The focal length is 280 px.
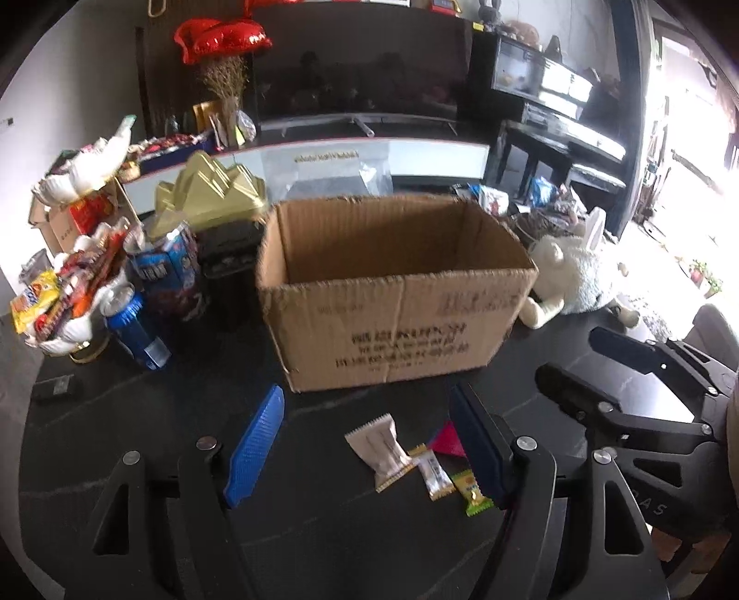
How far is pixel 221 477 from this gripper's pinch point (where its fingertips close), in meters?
0.079

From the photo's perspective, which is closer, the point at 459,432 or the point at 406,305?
the point at 459,432

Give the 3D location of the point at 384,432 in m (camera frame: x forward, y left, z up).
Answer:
(0.257, -0.018, -0.115)

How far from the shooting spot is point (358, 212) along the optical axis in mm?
303

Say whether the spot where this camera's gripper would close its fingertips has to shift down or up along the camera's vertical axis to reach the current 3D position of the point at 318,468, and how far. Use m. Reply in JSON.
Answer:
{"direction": "down", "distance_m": 0.115}

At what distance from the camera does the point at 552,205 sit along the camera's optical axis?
48.2 centimetres

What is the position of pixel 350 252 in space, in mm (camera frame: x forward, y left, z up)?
(340, 19, 75)

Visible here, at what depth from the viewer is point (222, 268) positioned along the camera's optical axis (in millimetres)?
335

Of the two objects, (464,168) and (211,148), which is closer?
(211,148)

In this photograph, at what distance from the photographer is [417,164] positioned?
4.196 feet

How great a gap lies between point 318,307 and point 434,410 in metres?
0.177

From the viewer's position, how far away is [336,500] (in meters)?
0.223

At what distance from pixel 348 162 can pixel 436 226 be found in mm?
187

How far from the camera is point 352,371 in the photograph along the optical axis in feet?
0.896

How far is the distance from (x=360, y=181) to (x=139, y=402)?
1.520 feet

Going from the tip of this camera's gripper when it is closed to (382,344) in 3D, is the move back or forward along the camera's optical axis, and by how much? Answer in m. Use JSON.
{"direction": "forward", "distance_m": 0.116}

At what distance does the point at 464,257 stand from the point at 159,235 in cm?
44.1

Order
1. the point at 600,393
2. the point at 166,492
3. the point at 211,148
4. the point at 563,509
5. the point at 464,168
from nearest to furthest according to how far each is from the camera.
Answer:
the point at 166,492 < the point at 600,393 < the point at 563,509 < the point at 211,148 < the point at 464,168

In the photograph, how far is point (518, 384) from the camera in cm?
31.0

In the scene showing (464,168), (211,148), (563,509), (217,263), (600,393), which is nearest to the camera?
(600,393)

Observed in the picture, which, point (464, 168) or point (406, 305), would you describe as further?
point (464, 168)

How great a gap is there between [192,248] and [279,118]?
52.08 inches

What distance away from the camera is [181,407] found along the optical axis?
270mm

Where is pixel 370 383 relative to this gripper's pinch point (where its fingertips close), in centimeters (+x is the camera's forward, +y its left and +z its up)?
(17.9, -0.5, -4.3)

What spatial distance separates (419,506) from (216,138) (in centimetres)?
152.7

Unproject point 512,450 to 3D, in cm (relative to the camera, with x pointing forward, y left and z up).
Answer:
(7.2, -4.6, -4.2)

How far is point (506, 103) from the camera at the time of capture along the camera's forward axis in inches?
40.44
